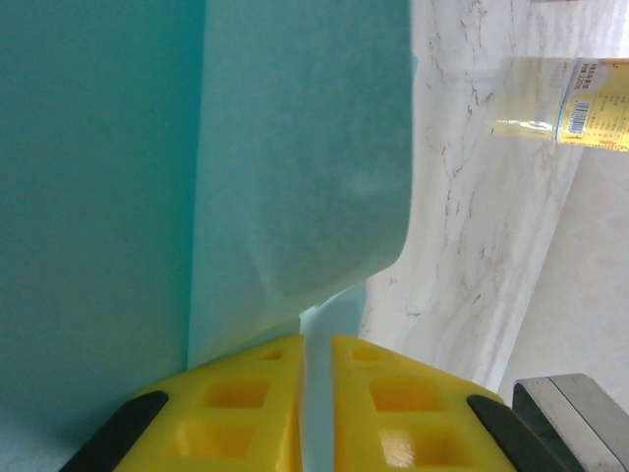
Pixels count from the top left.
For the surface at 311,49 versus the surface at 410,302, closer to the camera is the surface at 311,49.
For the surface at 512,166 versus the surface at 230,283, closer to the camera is the surface at 230,283.
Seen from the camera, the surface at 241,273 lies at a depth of 0.078 m.
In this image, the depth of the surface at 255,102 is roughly 0.071 m.
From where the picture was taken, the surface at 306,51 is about 0.077 m away.
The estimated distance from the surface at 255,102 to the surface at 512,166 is 0.216 m.
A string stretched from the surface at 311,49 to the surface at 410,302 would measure 0.111 m.
